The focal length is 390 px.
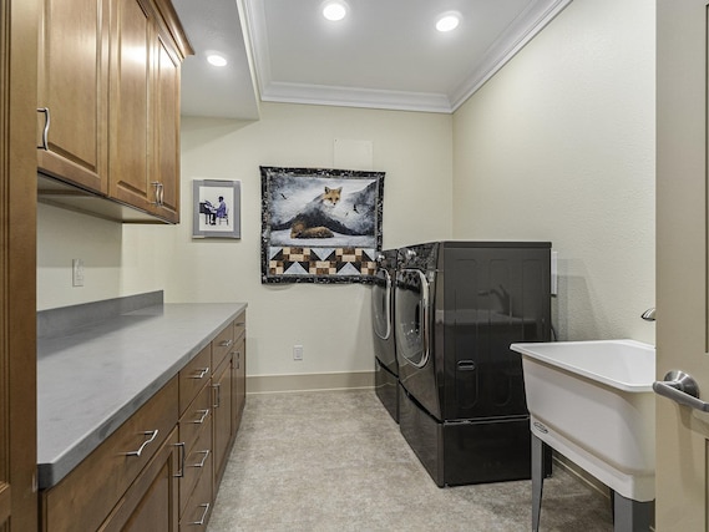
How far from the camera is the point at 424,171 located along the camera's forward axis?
365 centimetres

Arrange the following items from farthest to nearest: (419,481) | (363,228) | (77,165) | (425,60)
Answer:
(363,228)
(425,60)
(419,481)
(77,165)

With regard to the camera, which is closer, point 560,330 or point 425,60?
point 560,330

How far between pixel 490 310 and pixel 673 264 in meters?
1.19

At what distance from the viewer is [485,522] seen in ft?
5.69

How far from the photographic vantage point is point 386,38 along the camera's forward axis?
266 centimetres

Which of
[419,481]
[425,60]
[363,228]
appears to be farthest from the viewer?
[363,228]

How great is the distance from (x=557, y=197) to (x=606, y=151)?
39cm

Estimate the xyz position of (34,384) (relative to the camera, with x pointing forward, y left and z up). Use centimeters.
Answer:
(51, 44, -16)

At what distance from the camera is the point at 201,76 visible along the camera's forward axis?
2.58 m

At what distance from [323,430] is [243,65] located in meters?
2.47

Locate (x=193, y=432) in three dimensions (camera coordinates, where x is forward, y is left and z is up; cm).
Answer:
(135, 57, -59)

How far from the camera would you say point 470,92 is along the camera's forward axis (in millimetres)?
3289

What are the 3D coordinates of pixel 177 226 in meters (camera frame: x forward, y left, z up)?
(3.20, 1.49, 0.34)

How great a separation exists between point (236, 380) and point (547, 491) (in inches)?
71.3

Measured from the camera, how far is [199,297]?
3.26m

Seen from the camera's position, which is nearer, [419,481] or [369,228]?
[419,481]

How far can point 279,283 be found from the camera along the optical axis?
3.38 meters

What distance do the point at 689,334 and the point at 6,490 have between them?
1.17 metres

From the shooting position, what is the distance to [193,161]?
325 cm

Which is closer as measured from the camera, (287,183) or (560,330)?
(560,330)

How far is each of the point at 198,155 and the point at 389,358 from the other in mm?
2312

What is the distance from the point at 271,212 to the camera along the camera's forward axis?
11.0 ft
